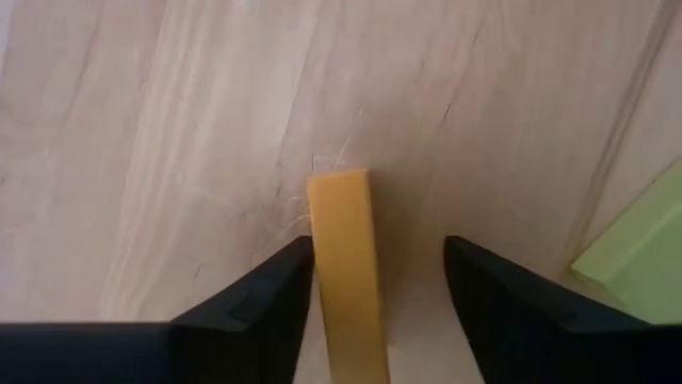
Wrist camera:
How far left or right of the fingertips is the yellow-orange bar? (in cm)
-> left 0.9cm
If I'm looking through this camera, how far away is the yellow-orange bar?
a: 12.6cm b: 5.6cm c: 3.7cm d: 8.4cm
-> d: 8.4cm
